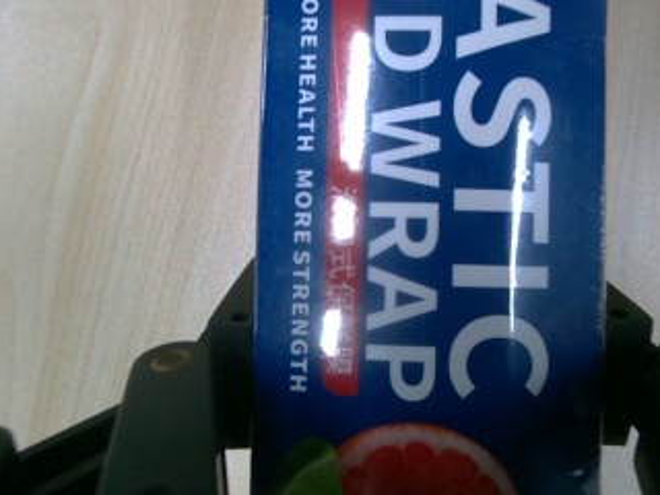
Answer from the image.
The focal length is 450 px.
How far apart are the surface at 623,91 and the surface at 40,337 in real space, point to point?
1) 76 mm
2) 165 mm
3) 35 mm
2) 165 mm
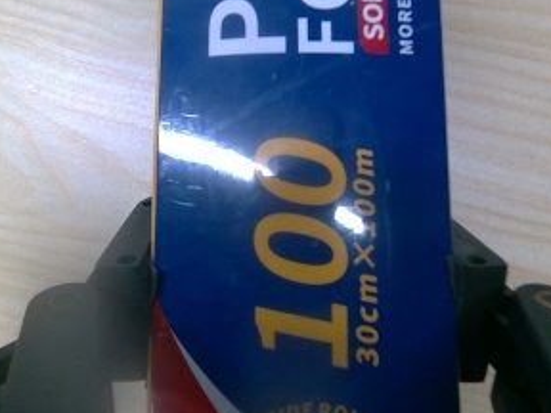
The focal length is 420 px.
How far apart are the surface at 360,398 and the surface at 389,316 in real space, point to point?
1) 28 mm
2) 14 mm
3) 57 mm
4) 116 mm
2) 14 mm
